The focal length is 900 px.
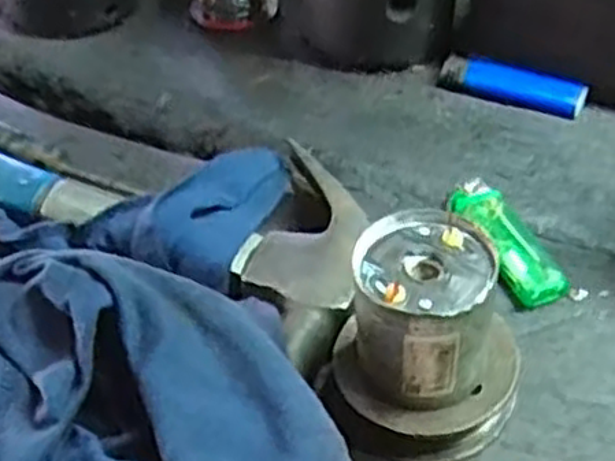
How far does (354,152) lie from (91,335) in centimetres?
20.7

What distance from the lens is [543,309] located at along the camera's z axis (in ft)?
1.273

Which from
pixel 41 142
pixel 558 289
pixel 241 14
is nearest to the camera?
pixel 558 289

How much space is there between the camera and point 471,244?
32.2cm

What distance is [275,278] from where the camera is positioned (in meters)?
0.382

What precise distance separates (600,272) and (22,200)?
0.888 feet

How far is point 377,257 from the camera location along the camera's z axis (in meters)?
0.321

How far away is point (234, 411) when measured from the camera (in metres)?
0.304

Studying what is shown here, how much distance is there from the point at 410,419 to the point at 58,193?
0.207 metres

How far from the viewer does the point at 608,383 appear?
0.358 metres

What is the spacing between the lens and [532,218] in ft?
1.419

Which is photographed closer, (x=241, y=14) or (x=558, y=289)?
(x=558, y=289)

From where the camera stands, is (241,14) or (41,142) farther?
(241,14)

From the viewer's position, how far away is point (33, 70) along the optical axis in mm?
563

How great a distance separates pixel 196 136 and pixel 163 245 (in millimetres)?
134

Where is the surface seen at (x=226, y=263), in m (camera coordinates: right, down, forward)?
(-0.035, 0.015, 0.394)

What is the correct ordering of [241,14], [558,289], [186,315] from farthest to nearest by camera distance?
[241,14] > [558,289] > [186,315]

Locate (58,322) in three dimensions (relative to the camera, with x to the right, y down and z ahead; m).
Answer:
(-0.088, 0.033, 0.321)

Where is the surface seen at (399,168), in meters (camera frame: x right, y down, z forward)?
(0.048, -0.031, 0.469)

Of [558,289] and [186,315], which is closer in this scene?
[186,315]

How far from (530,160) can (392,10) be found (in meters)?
0.116

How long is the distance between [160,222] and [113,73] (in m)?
0.177

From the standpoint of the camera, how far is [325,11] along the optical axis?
0.527 meters
